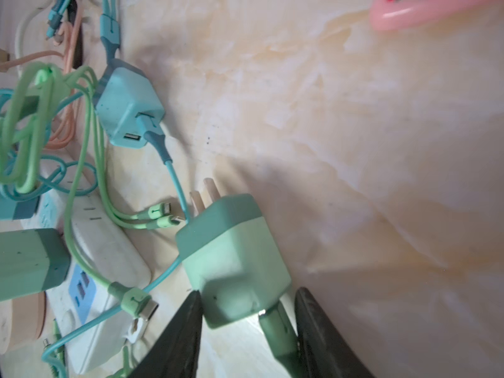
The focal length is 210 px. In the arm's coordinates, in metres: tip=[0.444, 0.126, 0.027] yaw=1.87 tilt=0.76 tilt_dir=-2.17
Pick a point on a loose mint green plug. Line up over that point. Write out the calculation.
Loose mint green plug: pixel (232, 258)
Where the gripper would land: (250, 302)
Error right in the image ≈ 0.000 m
Error up in the image ≈ 0.022 m
Image right, in the arm's axes = (cos(yaw), sin(yaw)) = (cos(1.87), sin(1.87)) = (-0.295, 0.956)
Image up, in the arm's axes = (-sin(yaw), cos(yaw)) = (-0.956, -0.295)
Move = error right * image right + error up * image up = 0.000 * (-0.295, 0.956) + 0.022 * (-0.956, -0.295) = (-0.021, -0.006) m
Goal = tip + move = (0.444, 0.126) + (-0.021, -0.006) = (0.423, 0.120) m
Distance to move = sqrt((-0.021)^2 + (-0.006)^2) = 0.022 m
Lined up before the move (within 0.02 m)? 0.022 >= 0.02, so no
